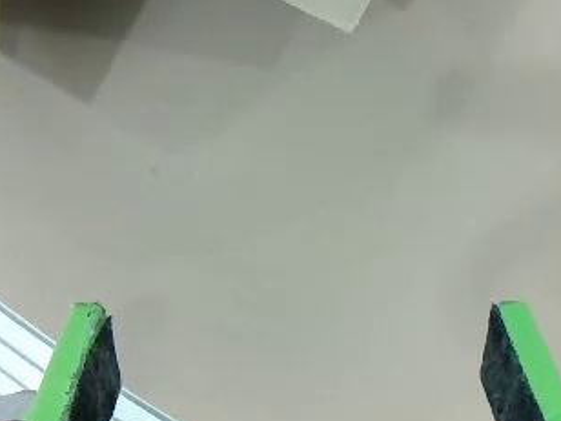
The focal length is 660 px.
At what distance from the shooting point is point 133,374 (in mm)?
352

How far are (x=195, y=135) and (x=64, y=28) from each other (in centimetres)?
9.0

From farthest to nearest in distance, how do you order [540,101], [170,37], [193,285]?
1. [193,285]
2. [170,37]
3. [540,101]

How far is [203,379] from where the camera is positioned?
13.49 inches

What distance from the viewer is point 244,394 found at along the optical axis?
33.9 cm

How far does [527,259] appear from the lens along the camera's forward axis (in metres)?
0.289

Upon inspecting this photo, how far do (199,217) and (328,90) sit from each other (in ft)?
0.291

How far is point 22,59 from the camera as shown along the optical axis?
32.5 cm

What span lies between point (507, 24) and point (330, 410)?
208 mm

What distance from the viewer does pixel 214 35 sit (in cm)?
29.9

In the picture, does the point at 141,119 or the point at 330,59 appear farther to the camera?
the point at 141,119

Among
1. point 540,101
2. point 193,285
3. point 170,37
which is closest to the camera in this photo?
point 540,101

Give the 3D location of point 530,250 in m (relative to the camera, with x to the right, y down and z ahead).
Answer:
(0.114, 0.020, 0.287)

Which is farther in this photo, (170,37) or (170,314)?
(170,314)

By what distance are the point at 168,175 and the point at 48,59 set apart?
0.293 feet

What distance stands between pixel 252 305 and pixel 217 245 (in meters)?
0.034

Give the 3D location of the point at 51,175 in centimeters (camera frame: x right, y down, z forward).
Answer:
(-12.1, -1.7, 33.6)

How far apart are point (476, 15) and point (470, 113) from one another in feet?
0.143

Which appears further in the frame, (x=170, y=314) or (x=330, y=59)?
(x=170, y=314)

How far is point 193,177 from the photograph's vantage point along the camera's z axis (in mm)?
317

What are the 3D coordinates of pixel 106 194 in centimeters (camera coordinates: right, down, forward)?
(-8.9, -0.7, 33.1)

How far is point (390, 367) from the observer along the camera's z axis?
1.038 ft

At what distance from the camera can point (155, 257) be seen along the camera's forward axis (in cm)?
33.2
